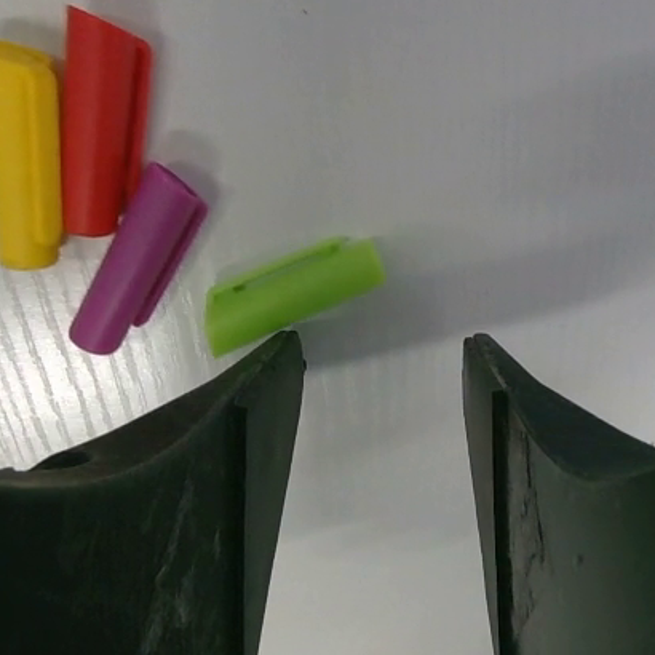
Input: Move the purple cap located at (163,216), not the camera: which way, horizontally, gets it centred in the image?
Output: Right.
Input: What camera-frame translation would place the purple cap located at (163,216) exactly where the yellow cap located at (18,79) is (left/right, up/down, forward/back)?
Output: 0.019 m to the left, 0.023 m up, 0.018 m back.
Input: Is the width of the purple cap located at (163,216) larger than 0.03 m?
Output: No.
